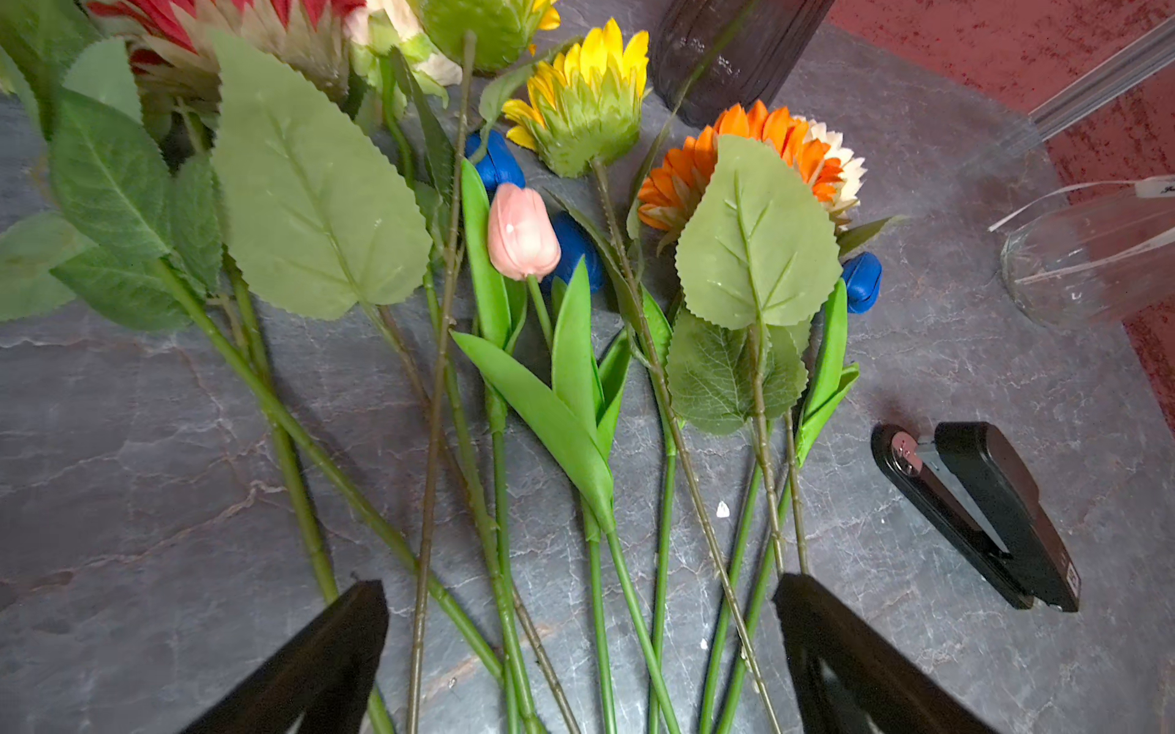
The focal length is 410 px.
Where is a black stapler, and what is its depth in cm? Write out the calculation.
Location: (1018, 554)
Edge pixels: (951, 542), (1028, 470)
Size in the image = sqrt((1028 - 951)**2 + (542 - 470)**2) = 105 px
Actual size ~ 6.8 cm
Depth = focal length * actual size / size in the image = 410 * 6.8 / 105 = 26.6 cm
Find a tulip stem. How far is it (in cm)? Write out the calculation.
Location: (532, 281)
Edge pixels: (530, 275), (552, 344)
Size in the image = sqrt((552 - 530)**2 + (344 - 275)**2) = 72 px
Actual size ~ 3.4 cm
Depth = focal length * actual size / size in the image = 410 * 3.4 / 72 = 19.4 cm
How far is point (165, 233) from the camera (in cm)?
16.0
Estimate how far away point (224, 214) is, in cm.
14.8
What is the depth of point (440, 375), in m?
0.181
